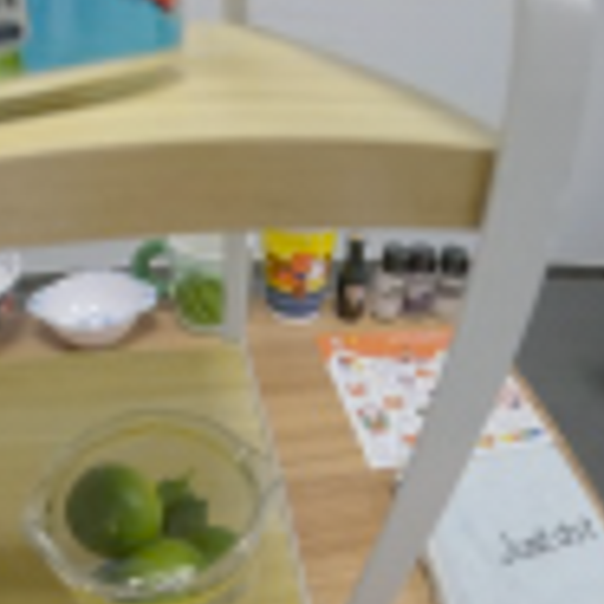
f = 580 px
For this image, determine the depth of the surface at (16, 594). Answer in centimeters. 16.7 centimeters
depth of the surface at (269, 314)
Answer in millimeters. 631 millimeters
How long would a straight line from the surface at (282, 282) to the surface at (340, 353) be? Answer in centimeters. 9.5 centimeters
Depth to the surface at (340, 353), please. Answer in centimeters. 58.6 centimeters
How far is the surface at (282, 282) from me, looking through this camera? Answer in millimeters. 591 millimeters
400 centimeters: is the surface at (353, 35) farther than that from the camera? no
